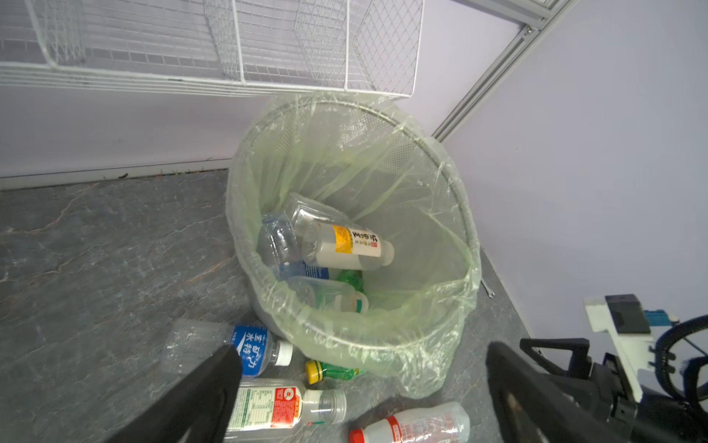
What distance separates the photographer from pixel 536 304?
2.120ft

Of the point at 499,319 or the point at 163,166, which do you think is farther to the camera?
the point at 499,319

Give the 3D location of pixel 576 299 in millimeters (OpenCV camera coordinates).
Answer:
(514, 178, 583)

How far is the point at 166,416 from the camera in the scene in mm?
63

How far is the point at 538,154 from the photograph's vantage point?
60.0 cm

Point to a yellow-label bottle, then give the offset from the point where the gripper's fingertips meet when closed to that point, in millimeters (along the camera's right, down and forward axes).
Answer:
(345, 245), offset (-16, -15, 250)

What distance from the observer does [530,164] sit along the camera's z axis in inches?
24.28

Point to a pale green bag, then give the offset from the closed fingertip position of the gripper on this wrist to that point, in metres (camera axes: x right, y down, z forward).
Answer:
[345, 161], offset (-0.017, -0.126, 0.258)

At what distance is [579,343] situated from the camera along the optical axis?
1.021 feet

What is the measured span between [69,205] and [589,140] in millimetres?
951

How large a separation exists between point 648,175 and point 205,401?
727 mm

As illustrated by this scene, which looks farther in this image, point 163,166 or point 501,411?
point 163,166

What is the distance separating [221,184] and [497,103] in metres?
0.691

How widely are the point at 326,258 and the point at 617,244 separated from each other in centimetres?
60.9

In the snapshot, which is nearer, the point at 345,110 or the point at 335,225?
the point at 345,110

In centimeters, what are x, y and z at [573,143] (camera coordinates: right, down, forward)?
(47.6, -15.4, 54.6)

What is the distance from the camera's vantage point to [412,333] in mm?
206

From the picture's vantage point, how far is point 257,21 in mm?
355

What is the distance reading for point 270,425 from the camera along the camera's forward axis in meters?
0.314
